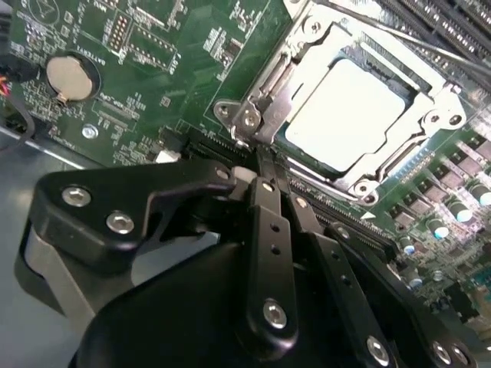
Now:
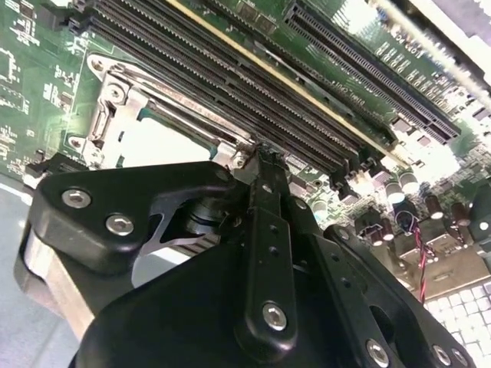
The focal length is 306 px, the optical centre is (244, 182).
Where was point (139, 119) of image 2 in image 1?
[331, 64]
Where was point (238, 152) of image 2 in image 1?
[435, 105]
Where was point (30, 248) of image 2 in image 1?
on the gripper
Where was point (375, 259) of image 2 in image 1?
on the gripper
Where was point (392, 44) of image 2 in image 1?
out of view
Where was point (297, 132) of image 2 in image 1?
out of view
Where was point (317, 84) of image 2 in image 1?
out of view
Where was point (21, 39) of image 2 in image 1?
out of view
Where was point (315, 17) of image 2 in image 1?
out of view
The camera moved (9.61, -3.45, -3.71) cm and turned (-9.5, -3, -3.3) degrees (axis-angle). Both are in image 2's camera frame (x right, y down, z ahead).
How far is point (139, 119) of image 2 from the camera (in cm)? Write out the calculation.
Same point in image 1: (331, 64)
Lens distortion: small
Corrected for the turn = (331, 64) rotated by (9.5, 3, 3.3) degrees = (366, 5)
Parallax in x = 366 - 139 = 227 px
Pixels from centre = 366 - 244 = 122 px
Depth = (focal length * move right - pixels from centre * move ahead) / parallax = (306 * 9.61 - 122 * (-3.71)) / 227 = (2940.66 - (-452.62)) / 227 = 3393.28 / 227 = 14.9 cm
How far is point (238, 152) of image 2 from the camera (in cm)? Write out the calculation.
Same point in image 1: (435, 105)
Lens distortion: small
Corrected for the turn = (435, 105) rotated by (9.5, 3, 3.3) degrees = (476, 57)
Parallax in x = 476 - 238 = 238 px
Pixels from centre = 476 - 244 = 232 px
Depth = (focal length * move right - pixels from centre * move ahead) / parallax = (306 * 9.61 - 232 * (-3.71)) / 238 = (2940.66 - (-860.72)) / 238 = 3801.38 / 238 = 16.0 cm
